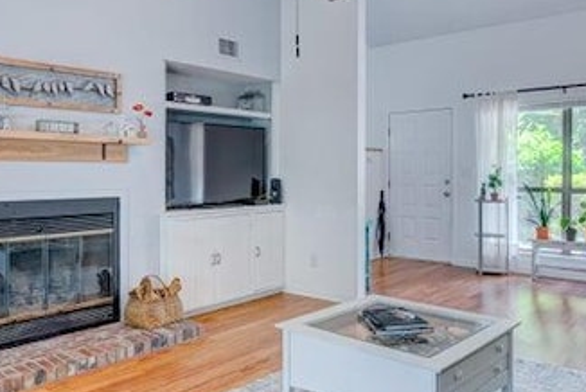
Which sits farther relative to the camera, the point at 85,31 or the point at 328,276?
the point at 328,276

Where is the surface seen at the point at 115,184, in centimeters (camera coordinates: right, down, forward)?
(-135, -9, 404)

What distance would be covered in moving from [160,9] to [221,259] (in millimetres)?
2161

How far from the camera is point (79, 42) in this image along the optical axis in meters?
3.80

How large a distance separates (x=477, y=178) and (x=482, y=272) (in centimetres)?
114

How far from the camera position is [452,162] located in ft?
23.2

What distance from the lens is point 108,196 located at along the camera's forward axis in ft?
13.1

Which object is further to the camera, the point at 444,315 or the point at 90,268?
the point at 90,268

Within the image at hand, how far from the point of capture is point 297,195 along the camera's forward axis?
17.2ft

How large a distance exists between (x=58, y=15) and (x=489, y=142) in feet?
16.5

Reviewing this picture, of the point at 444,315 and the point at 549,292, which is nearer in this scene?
the point at 444,315

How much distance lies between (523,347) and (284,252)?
7.55 feet

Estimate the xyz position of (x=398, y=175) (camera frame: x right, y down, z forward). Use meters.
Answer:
(1.47, -0.30, 7.63)

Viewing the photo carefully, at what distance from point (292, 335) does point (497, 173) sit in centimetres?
473

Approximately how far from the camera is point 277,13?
17.7 ft

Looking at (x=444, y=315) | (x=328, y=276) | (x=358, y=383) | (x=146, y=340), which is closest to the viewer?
(x=358, y=383)

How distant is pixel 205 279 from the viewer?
15.0ft

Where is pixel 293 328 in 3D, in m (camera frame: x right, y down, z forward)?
(0.00, 0.63, 2.60)

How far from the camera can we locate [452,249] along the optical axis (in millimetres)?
7112

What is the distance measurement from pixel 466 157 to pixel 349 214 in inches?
108

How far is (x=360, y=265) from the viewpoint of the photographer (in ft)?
15.9

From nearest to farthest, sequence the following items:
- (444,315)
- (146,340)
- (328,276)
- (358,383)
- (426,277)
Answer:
(358,383) → (444,315) → (146,340) → (328,276) → (426,277)

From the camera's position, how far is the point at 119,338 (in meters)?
3.60
